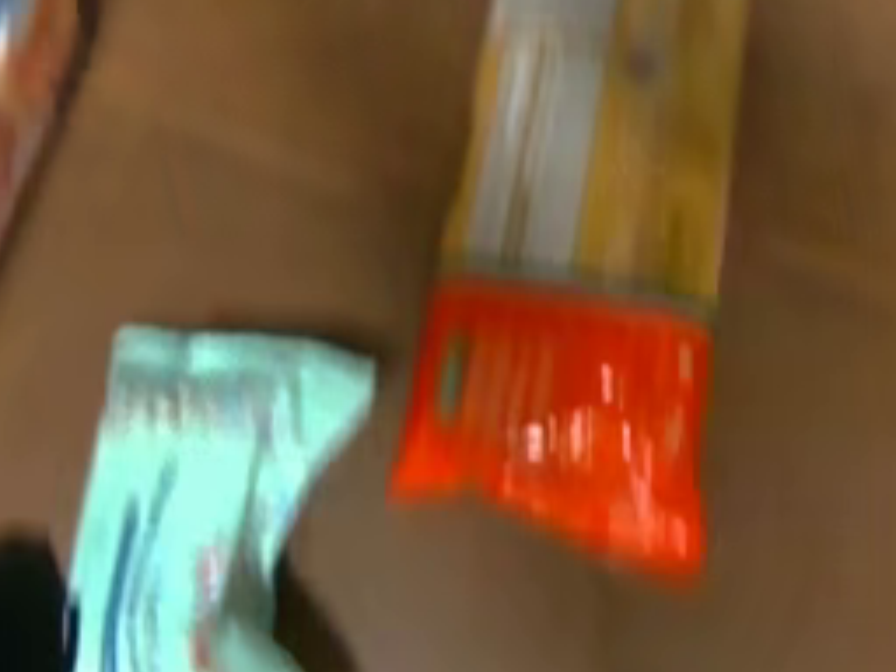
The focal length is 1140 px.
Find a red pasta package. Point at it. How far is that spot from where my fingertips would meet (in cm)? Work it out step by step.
Where the fingertips would meet: at (605, 599), depth ≈ 9.5 cm
Red pasta package: at (575, 302), depth ≈ 33.6 cm
Ahead = object depth - fingertip depth = 33.6 - 9.5 = 24.1 cm
Right of the fingertips ≈ -1.1 cm
Down from the fingertips ≈ -0.3 cm
Straight-line distance = sqrt(ahead^2 + right^2 + down^2) = sqrt(24.1^2 + (-1.1)^2 + (-0.3)^2) = 24.1 cm
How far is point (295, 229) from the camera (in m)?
0.36
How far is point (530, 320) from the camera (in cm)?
33.2
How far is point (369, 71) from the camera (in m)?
0.39
